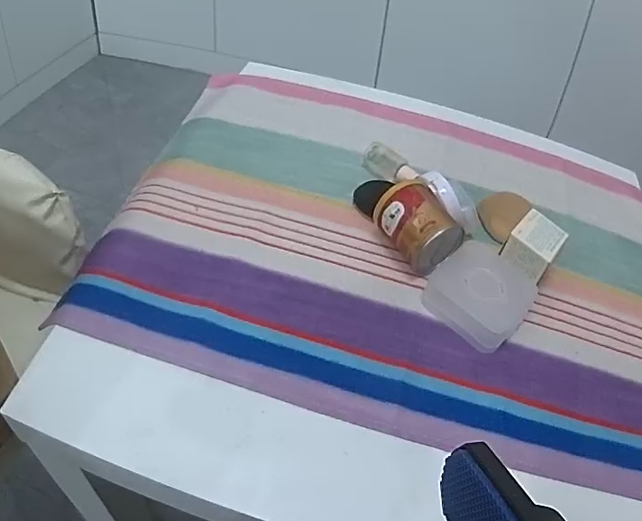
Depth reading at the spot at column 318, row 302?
Maybe 44.2 centimeters.
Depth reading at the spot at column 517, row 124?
Maybe 134.3 centimeters.
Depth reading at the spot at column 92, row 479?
Maybe 41.3 centimeters.
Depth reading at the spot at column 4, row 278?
Maybe 45.8 centimeters.
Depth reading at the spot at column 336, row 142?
Maybe 59.4 centimeters.
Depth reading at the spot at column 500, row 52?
Maybe 122.9 centimeters.
